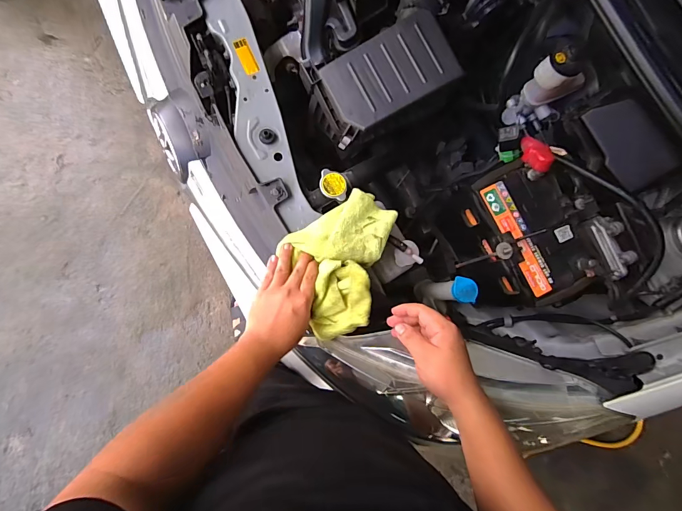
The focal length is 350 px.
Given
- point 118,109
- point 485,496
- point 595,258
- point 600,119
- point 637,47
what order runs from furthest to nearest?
point 118,109 > point 600,119 > point 595,258 > point 637,47 > point 485,496

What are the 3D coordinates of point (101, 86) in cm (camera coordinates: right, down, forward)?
(-91.9, -64.8, 134.7)

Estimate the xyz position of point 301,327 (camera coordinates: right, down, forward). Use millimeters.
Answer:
(-55, 101, 493)

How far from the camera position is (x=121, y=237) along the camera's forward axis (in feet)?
4.259

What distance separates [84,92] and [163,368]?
1088 millimetres

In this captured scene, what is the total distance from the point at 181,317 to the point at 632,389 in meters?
1.277

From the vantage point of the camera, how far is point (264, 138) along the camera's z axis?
1.910 ft

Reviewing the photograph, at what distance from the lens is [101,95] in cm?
134.6

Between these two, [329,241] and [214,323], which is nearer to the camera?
[329,241]

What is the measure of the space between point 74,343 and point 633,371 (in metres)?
1.540

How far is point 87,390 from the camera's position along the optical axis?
1.222 metres

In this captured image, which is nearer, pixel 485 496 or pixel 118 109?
pixel 485 496

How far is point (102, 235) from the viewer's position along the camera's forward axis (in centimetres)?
129.2

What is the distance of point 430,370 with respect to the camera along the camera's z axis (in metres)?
0.419

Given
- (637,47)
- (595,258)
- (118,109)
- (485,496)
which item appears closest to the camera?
(485,496)

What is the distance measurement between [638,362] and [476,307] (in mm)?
283

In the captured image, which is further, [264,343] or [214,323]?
[214,323]

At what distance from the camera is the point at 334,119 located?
0.570 metres

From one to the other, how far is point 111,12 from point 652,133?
972mm

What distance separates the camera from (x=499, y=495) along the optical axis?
1.219ft

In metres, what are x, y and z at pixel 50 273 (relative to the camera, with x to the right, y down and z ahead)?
(-1.034, 0.063, 1.241)

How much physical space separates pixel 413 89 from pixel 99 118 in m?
1.327

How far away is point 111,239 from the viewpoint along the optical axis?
1294 millimetres
